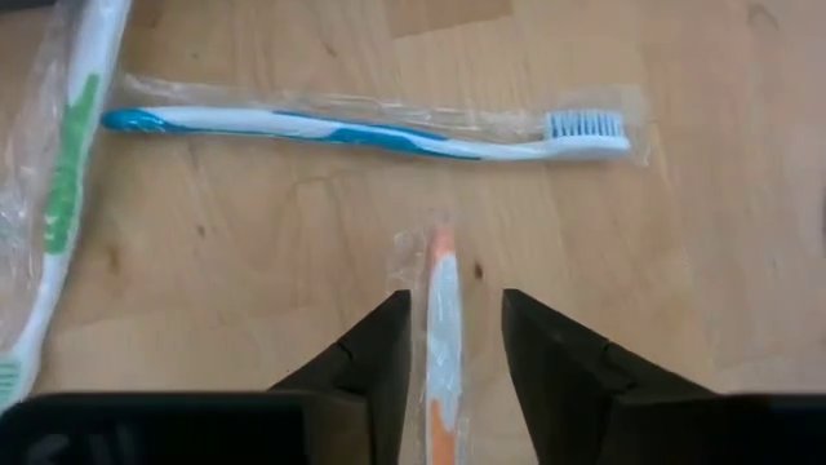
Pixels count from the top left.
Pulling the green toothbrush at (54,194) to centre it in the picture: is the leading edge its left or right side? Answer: right
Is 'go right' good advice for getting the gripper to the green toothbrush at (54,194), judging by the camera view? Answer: no
